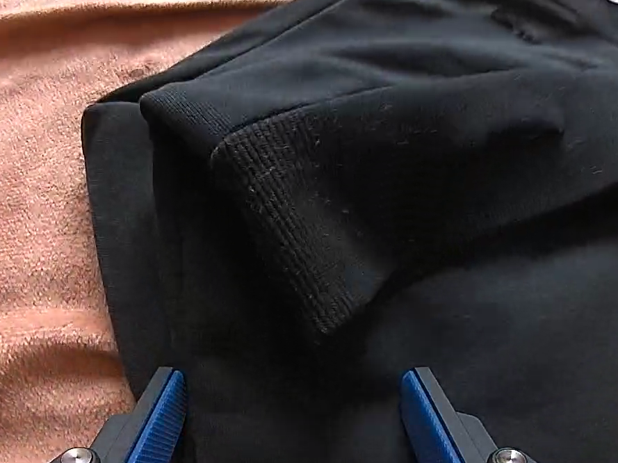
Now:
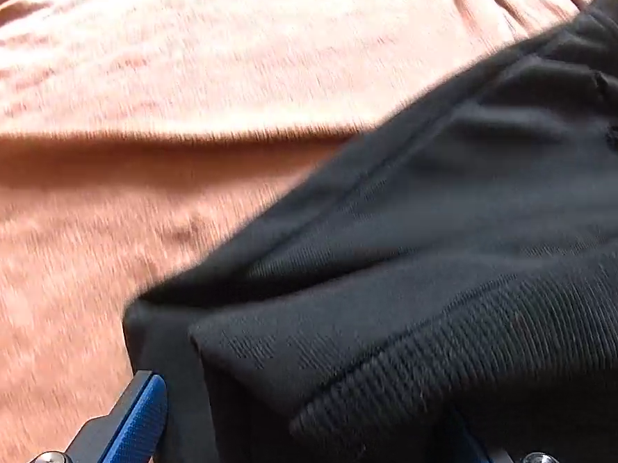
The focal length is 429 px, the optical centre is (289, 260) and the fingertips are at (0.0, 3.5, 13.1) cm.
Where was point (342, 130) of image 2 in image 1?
[272, 1]
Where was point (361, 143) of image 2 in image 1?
[285, 7]
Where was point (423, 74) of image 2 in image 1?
out of view
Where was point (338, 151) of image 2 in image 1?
[266, 13]
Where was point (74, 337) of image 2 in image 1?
[34, 155]
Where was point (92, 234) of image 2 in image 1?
[60, 80]
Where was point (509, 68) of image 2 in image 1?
out of view
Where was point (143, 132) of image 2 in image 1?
[113, 3]
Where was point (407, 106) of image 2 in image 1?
out of view
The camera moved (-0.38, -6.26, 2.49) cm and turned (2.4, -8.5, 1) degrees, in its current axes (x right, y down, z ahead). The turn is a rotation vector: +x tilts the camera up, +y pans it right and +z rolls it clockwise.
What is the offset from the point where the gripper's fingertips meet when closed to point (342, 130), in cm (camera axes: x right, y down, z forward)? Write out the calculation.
Same point in image 1: (272, 1)
Lens distortion: too large to triangulate
Estimated depth ≈ 14.8 cm
Right of the camera ≈ 1.9 cm
Down from the camera ≈ -4.7 cm
Offset = (right, down, depth) - fingertips = (1.9, -4.7, 14.8) - (0.0, 3.5, 13.1) = (1.9, -8.2, 1.7) cm
Would the fingertips close on that exact spot? no
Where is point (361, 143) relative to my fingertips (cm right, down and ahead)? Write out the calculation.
Same point in image 1: (285, 7)
Lens distortion: too large to triangulate
Estimated depth ≈ 13.8 cm
Right of the camera ≈ 2.4 cm
Down from the camera ≈ -3.9 cm
Offset = (right, down, depth) - fingertips = (2.4, -3.9, 13.8) - (0.0, 3.5, 13.1) = (2.4, -7.4, 0.7) cm
Would the fingertips close on that exact spot? no
